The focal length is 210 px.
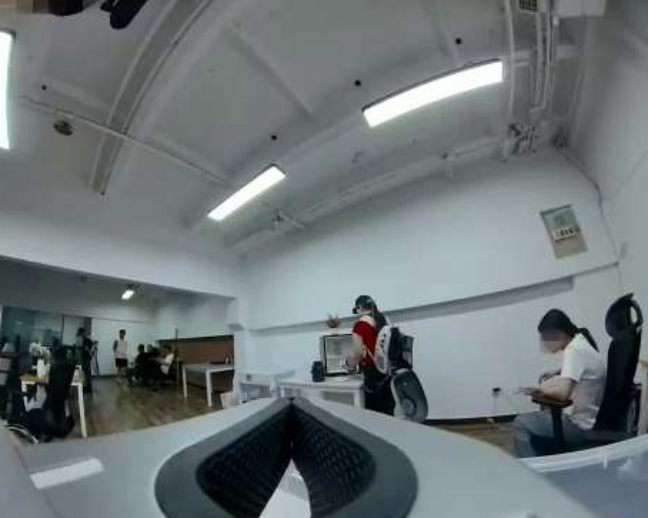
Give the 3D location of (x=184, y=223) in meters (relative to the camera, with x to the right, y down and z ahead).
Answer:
(-2.435, -0.701, 3.367)

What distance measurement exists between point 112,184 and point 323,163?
9.683 ft

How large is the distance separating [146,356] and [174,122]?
5.665 meters

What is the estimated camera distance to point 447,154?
86.84 inches

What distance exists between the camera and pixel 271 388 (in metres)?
2.527

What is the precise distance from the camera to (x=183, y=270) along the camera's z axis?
3113 mm

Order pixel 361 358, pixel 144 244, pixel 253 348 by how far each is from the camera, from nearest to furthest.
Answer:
1. pixel 361 358
2. pixel 144 244
3. pixel 253 348

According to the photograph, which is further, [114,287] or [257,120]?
[114,287]

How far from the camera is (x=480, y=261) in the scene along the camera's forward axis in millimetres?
2222

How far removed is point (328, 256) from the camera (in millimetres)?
3263

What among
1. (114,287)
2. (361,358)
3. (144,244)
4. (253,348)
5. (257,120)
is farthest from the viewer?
(114,287)

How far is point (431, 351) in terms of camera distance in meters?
2.309

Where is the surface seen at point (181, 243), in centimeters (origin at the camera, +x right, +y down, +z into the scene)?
(-240.2, -33.0, 322.7)

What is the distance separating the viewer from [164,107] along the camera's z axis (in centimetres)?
165.6

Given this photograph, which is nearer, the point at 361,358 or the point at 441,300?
the point at 361,358

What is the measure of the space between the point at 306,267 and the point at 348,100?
232.3 cm

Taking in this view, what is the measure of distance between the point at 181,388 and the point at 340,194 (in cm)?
566.0

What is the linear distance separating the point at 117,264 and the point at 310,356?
3185 millimetres

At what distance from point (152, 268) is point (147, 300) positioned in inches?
158.71

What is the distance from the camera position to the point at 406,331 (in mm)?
2522

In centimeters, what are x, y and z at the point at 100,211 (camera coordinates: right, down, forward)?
(-313.6, -81.5, 214.5)

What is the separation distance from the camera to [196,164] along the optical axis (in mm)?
2423

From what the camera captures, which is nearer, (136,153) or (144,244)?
(136,153)
